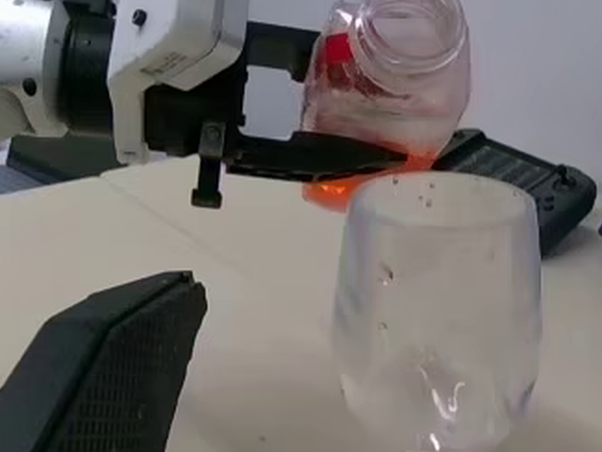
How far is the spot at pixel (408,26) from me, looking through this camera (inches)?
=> 9.8 inches
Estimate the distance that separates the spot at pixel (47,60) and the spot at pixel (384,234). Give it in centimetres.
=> 13.8 centimetres
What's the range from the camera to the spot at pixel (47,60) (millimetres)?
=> 265 millimetres
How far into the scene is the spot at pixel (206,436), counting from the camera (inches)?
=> 15.1 inches
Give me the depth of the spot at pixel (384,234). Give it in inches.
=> 8.6 inches
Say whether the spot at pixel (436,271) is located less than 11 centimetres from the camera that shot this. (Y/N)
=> N
